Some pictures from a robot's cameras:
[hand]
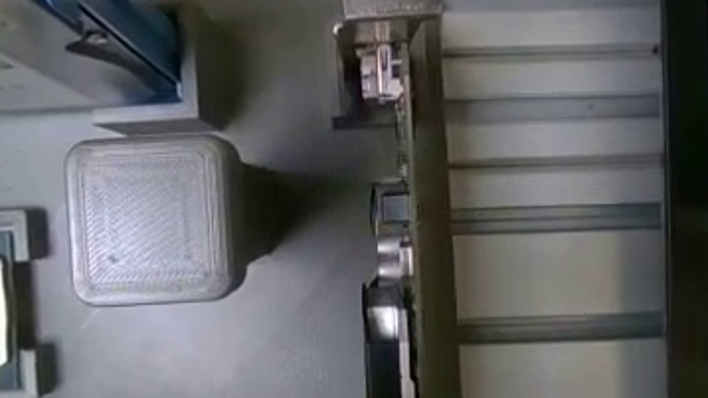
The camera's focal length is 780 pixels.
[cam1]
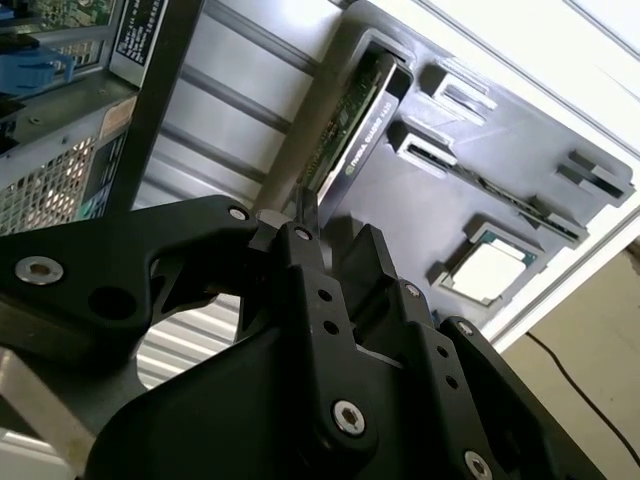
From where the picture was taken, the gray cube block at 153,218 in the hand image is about 13cm away.
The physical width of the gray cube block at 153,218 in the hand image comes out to 3cm.
